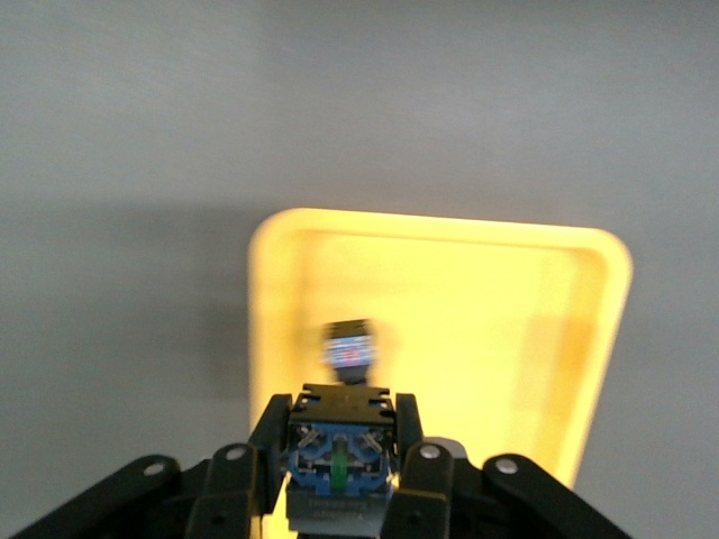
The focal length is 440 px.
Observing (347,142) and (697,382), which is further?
(697,382)

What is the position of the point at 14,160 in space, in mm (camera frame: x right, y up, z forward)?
(-253, 81, 313)

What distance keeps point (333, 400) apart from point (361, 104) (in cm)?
22.0

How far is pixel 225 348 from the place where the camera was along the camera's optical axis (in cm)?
35.9

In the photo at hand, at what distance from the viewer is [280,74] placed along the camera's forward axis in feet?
0.963

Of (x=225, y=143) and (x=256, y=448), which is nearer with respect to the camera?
(x=256, y=448)

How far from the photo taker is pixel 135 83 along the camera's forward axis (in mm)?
296

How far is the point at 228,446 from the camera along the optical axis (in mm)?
119

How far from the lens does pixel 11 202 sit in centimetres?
32.3

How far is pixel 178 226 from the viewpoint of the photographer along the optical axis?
32.7cm

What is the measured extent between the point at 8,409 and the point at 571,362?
1.581 feet

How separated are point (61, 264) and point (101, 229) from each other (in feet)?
0.153

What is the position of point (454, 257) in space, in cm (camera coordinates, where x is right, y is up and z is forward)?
(7.0, 1.0, 33.1)

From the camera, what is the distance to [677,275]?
0.336 meters

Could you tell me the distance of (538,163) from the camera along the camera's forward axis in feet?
1.017

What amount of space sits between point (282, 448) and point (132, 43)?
288 mm

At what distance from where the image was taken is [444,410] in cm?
37.4

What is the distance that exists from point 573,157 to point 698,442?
28.8 cm

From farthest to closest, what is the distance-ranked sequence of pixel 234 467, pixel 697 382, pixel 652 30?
pixel 697 382 → pixel 652 30 → pixel 234 467

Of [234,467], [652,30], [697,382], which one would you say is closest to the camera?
[234,467]

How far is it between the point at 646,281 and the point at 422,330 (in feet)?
0.587

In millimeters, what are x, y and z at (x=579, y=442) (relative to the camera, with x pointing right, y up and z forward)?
(177, -140, 352)

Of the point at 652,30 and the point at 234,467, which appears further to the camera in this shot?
the point at 652,30
